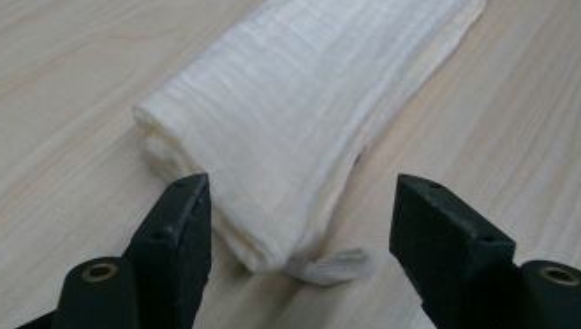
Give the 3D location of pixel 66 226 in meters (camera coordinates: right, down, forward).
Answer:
(-0.076, 0.021, 0.125)

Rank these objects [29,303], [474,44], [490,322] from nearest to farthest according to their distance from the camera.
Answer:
[490,322]
[29,303]
[474,44]

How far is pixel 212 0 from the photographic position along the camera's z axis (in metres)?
0.183

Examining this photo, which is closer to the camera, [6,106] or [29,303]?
[29,303]

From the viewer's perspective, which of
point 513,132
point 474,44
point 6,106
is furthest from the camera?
point 474,44

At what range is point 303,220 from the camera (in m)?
0.128

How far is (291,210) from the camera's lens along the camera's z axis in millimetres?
128

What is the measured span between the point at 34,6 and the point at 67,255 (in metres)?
0.121

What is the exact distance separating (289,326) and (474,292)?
64 millimetres

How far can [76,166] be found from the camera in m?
0.135

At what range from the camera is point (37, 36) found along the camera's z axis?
16.1 cm

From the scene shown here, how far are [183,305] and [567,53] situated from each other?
21.2 centimetres

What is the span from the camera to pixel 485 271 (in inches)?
2.78

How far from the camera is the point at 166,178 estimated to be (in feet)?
0.447

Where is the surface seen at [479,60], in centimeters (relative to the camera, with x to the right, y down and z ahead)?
(8.7, -4.8, 18.3)

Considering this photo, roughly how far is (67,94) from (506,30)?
20.4 centimetres

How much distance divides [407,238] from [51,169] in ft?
0.402

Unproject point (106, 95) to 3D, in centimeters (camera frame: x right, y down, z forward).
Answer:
(-7.4, -2.8, 15.1)

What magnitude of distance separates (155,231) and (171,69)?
0.108 metres

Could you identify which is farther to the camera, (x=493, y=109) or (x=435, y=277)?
(x=493, y=109)

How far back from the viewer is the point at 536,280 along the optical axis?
0.065 meters

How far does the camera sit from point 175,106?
0.438 feet

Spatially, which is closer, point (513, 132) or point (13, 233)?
point (13, 233)
